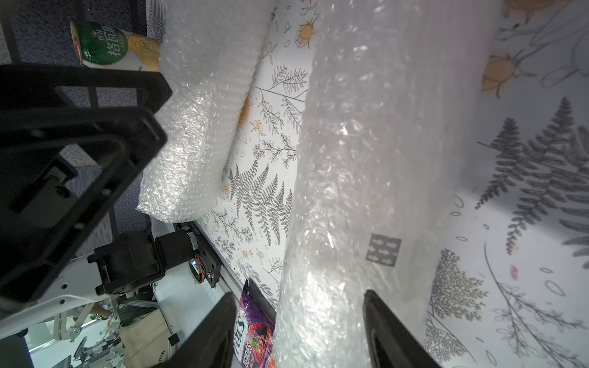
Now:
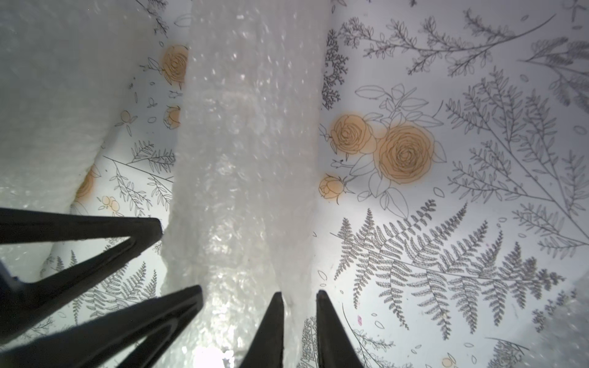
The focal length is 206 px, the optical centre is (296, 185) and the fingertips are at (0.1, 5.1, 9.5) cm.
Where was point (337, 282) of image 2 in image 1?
[480, 213]
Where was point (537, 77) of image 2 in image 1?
out of view
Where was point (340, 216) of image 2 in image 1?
[500, 116]
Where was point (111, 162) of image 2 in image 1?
[259, 91]
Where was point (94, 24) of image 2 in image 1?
out of view
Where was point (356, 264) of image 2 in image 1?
[521, 189]
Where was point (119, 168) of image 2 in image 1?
[263, 94]
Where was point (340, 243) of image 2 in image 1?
[495, 156]
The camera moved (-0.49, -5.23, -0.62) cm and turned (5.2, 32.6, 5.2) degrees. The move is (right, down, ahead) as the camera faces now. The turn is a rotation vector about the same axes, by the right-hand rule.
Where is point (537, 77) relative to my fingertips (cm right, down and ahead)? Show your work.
Same point in image 1: out of view, so can't triangulate
Depth: about 13.3 cm
Right of the camera: about 15.6 cm
Down from the camera: about -6.5 cm
From the fingertips = (right, down, depth) - fingertips = (15.6, -6.5, 13.3) - (0.1, 5.1, 9.5) = (15.5, -11.6, 3.8) cm
Between the fingers? no
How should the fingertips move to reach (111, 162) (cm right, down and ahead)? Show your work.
Same point in image 1: (259, 91)
Lens distortion: small, but non-square pixels can throw off triangulation
Depth: about 18.8 cm
Right of the camera: about -17.0 cm
Down from the camera: about -1.9 cm
From the fingertips = (right, down, depth) - fingertips = (-17.0, -1.9, 18.8) - (0.1, 5.1, 9.5) = (-17.1, -7.0, 9.3) cm
Between the fingers? no
